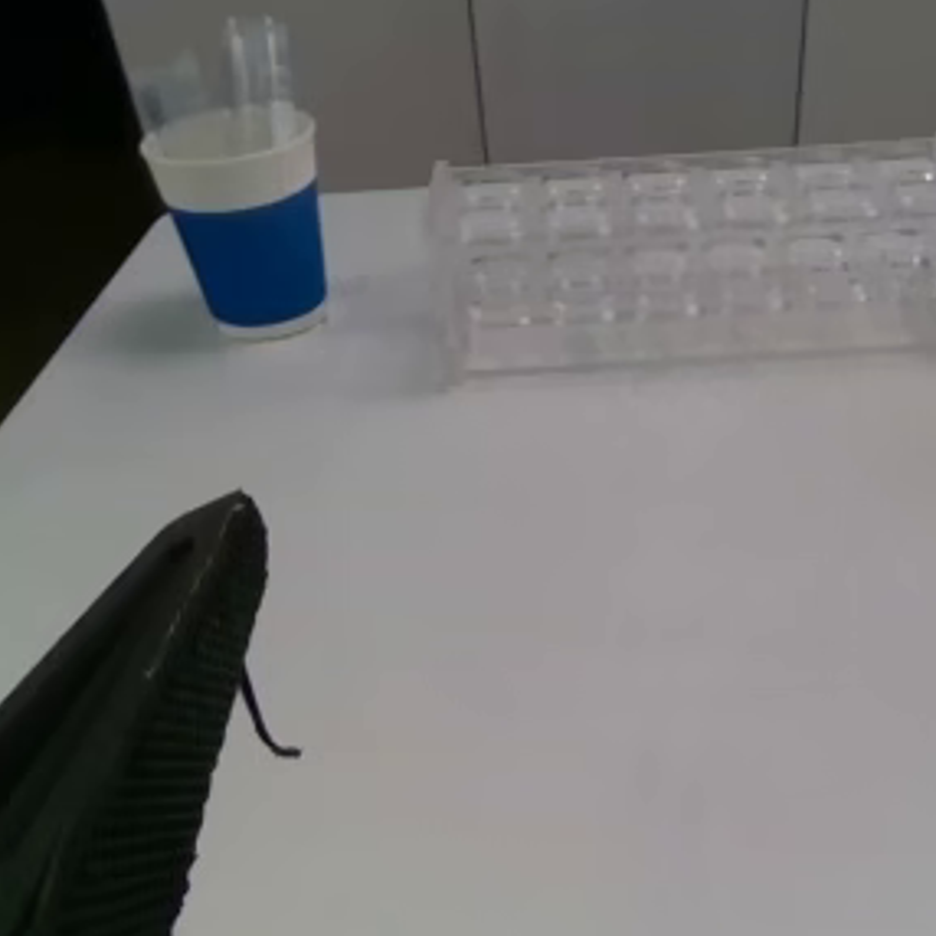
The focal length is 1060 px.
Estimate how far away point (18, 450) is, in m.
0.45
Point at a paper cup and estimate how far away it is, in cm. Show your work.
Location: (240, 198)
Endpoints: (225, 111), (244, 336)
Span in the image = √((244 - 225)² + (336 - 111)²) = 226 px
Actual span ≈ 10.2 cm
Depth = focal length · actual span / span in the image = 1060 · 10.2 / 226 = 47.8 cm
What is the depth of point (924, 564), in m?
0.37
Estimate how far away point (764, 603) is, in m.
0.36
